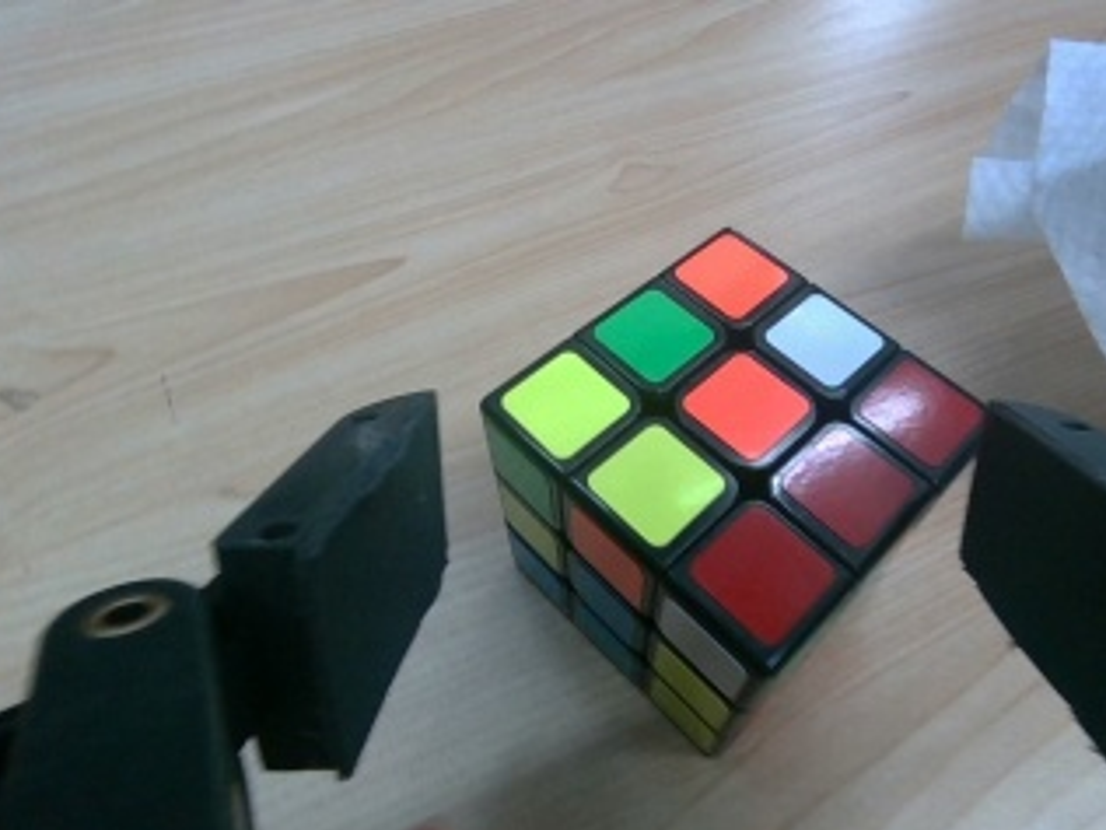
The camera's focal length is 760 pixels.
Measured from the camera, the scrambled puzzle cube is 10.4 cm away.
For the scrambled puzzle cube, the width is 5.3 cm.
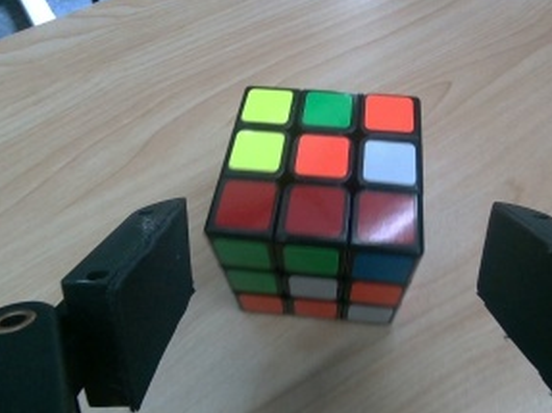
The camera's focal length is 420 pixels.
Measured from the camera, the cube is 10.9 cm away.
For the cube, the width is 5.4 cm.
